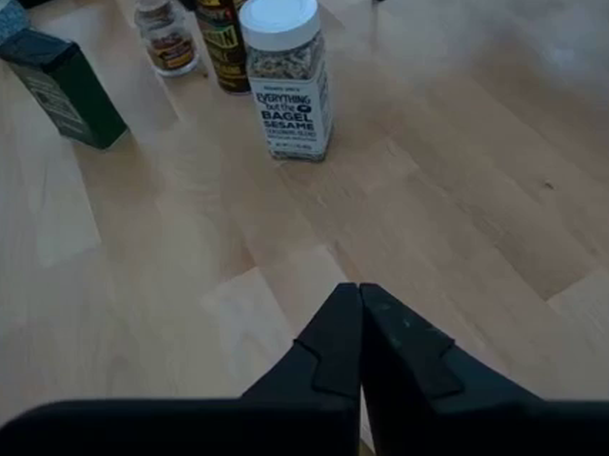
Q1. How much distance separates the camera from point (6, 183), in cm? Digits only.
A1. 37.0

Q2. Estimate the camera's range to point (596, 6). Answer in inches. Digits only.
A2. 15.4

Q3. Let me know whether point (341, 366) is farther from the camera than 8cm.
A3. no

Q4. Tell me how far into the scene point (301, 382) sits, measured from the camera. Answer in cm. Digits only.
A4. 6.1

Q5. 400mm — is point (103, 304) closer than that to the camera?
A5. yes

